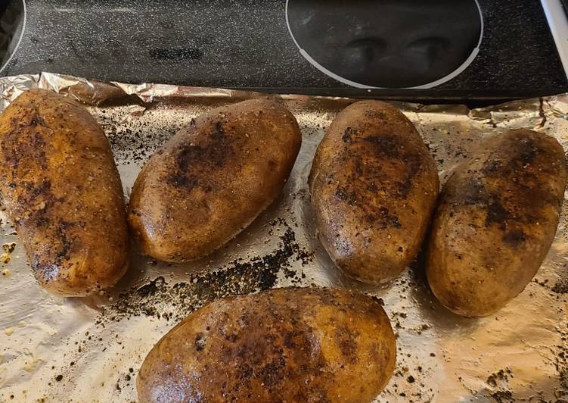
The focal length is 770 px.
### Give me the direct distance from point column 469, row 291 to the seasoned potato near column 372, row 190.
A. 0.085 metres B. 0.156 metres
A

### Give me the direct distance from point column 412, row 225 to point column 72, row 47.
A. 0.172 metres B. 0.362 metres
B

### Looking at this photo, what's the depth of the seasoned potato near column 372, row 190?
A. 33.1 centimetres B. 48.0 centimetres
B

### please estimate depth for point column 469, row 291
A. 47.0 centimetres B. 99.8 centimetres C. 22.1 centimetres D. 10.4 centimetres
A

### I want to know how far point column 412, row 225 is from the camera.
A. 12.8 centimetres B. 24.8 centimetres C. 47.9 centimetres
C

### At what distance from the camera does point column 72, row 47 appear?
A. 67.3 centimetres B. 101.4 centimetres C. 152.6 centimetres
A

